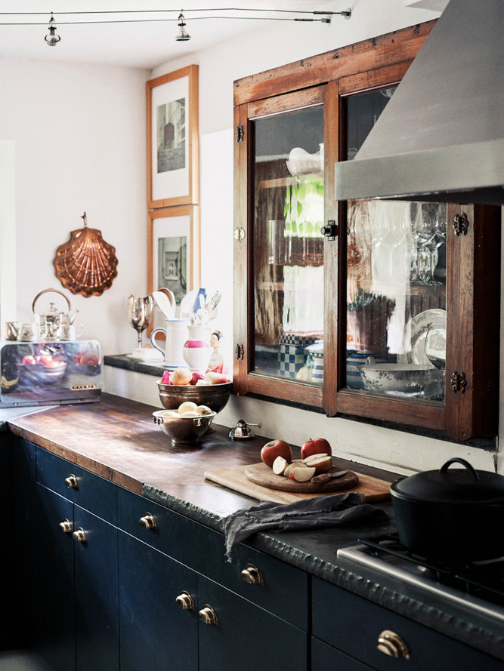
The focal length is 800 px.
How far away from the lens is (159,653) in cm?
234

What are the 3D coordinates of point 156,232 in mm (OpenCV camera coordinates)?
(-498, -537, 4129)

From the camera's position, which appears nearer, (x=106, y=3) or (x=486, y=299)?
(x=486, y=299)

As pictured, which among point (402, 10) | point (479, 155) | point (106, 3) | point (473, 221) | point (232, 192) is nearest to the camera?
point (479, 155)

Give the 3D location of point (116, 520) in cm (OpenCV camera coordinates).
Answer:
(-44, 60, 258)

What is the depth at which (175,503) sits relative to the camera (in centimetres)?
219

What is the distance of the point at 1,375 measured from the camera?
3.62 meters

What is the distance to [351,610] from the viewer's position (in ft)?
5.36

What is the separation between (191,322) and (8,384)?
2.97 feet

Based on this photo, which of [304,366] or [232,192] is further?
[232,192]

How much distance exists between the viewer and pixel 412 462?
2393 millimetres

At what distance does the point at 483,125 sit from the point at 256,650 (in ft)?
4.26

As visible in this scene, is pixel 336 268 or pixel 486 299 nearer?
pixel 486 299

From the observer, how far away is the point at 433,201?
1.96 m

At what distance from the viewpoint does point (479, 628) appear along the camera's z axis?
135 cm

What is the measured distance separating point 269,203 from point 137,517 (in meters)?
1.19

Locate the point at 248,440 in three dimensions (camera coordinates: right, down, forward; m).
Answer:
(-0.01, 0.39, 2.98)

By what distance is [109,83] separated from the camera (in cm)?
404

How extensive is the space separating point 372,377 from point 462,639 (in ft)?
3.66

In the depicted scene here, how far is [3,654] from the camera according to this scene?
3.31 metres

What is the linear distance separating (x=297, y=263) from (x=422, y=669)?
1.56m

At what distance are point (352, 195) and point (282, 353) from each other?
3.87 feet

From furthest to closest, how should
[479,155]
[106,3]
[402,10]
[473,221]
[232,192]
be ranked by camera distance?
[232,192], [106,3], [402,10], [473,221], [479,155]
